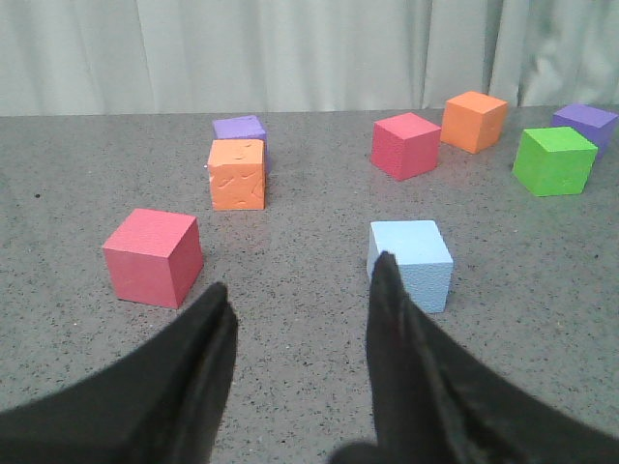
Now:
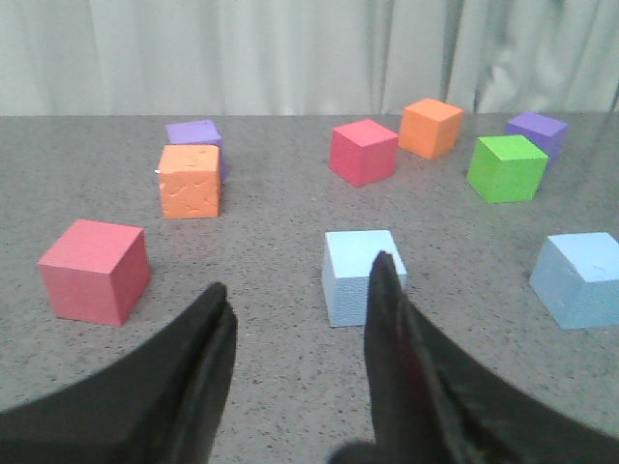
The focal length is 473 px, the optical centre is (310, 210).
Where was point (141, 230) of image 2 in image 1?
[195, 219]
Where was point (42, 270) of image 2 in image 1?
[106, 253]
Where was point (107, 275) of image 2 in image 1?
[166, 258]
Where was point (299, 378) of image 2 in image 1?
[347, 362]
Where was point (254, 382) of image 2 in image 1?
[304, 364]
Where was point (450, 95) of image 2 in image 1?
[493, 87]
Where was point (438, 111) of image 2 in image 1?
[481, 103]
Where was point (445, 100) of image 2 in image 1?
[488, 92]
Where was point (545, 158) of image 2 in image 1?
[595, 149]
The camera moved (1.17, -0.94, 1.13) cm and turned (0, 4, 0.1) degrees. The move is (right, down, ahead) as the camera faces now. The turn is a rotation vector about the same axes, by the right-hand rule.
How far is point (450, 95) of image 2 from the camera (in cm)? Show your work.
Match in image 1: (493, 87)
Lens distortion: small
Corrected for the turn = (493, 87) rotated by (0, -4, -0.1) degrees = (456, 90)
Parallax in x = 456 − 450 = 6 px, too small to triangulate
Estimated depth ≈ 79.3 cm
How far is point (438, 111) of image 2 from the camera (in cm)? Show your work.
Match in image 1: (481, 103)
Lens distortion: small
Corrected for the turn = (481, 103) rotated by (0, -4, -0.1) degrees = (444, 105)
Parallax in x = 444 − 438 = 6 px, too small to triangulate
Estimated depth ≈ 65.5 cm
